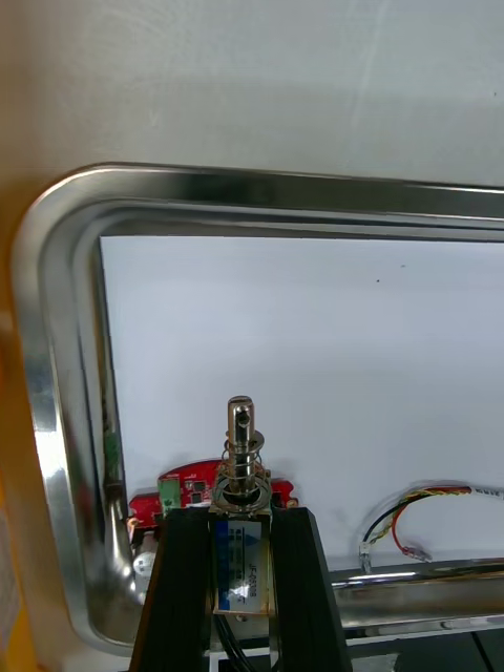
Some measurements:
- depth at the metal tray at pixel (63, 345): 5.9 inches
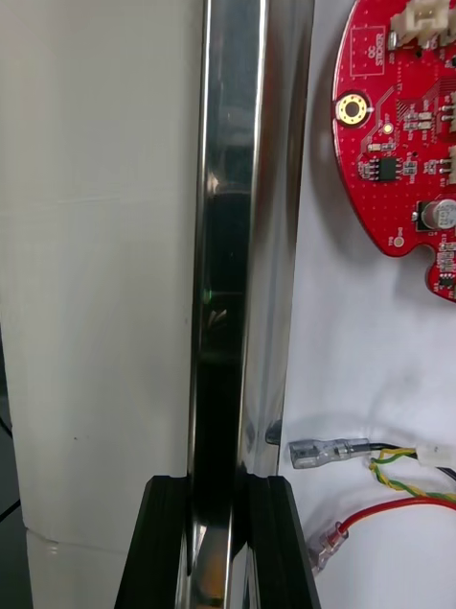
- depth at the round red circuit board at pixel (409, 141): 3.4 inches
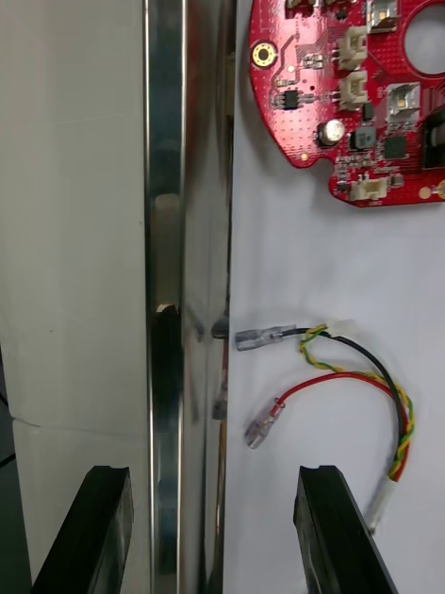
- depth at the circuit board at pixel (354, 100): 4.1 inches
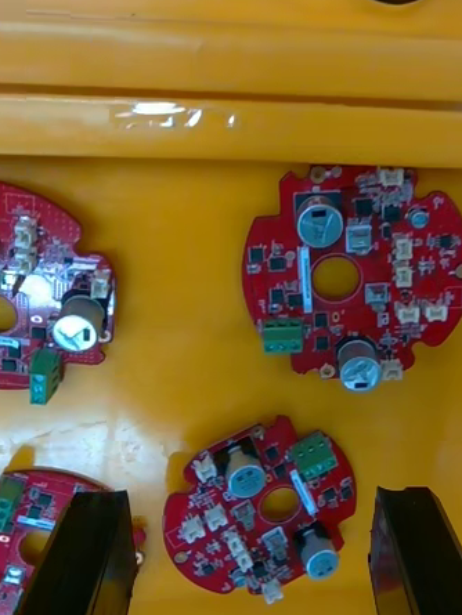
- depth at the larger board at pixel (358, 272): 8.5 inches
